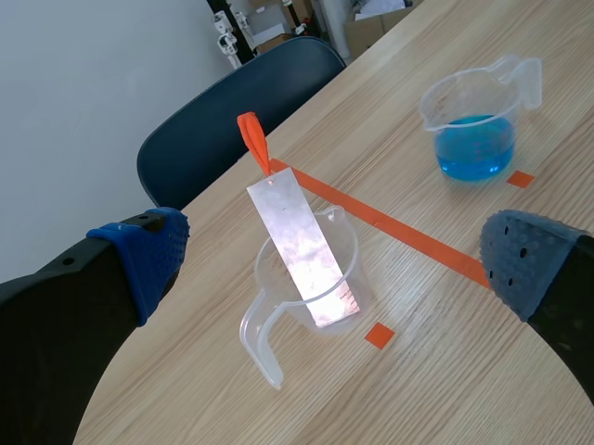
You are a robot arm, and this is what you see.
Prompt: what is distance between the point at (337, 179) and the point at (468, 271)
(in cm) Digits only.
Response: 21.5

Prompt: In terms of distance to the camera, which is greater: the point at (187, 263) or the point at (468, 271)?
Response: point at (187, 263)

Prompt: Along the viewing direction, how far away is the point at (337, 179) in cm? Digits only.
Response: 48.6

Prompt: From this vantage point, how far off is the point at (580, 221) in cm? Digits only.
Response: 31.7

